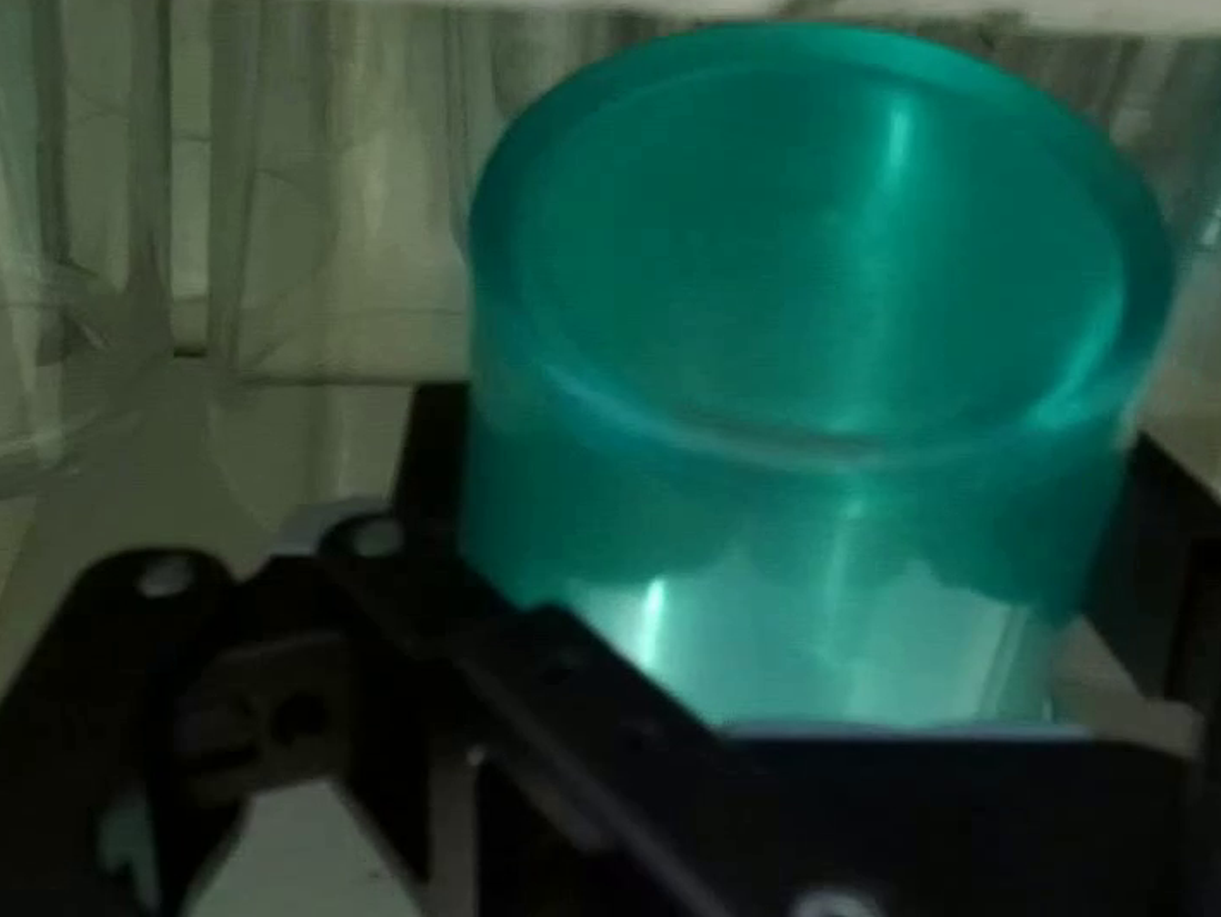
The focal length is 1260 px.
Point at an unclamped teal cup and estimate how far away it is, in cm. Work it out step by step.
Location: (821, 248)
Endpoints: (472, 367), (1142, 382)
Apparent size = sqrt((1142 - 472)^2 + (382 - 367)^2) = 670 px
True size ≈ 6.8 cm
Distance from the camera = focal length * true size / apparent size = 1260 * 6.8 / 670 = 12.8 cm
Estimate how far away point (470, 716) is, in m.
0.095
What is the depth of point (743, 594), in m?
0.129
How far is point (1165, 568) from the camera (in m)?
0.128
